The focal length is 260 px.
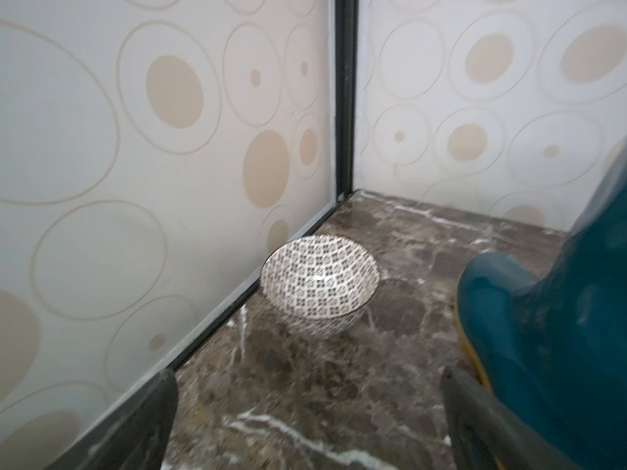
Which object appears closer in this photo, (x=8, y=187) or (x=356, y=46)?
(x=8, y=187)

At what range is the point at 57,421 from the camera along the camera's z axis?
22.4cm

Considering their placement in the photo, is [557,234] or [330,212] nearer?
[557,234]

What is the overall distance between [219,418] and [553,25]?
1.838ft

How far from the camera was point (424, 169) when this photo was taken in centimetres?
49.9

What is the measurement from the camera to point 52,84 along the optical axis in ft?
0.573

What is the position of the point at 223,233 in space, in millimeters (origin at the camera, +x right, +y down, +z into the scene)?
(-117, -2, 342)

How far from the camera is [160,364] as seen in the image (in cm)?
30.1

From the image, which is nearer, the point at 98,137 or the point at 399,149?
the point at 98,137

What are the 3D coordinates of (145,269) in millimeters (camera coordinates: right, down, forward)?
(-169, 32, 261)

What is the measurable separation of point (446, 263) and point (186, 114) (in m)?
0.351

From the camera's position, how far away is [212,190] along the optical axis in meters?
0.311

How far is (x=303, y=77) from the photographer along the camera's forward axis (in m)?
0.408

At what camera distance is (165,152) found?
0.252 metres

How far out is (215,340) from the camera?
0.275 m

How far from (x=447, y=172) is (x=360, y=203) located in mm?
164

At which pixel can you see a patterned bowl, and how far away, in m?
[319, 280], 0.315 m

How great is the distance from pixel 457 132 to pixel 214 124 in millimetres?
388
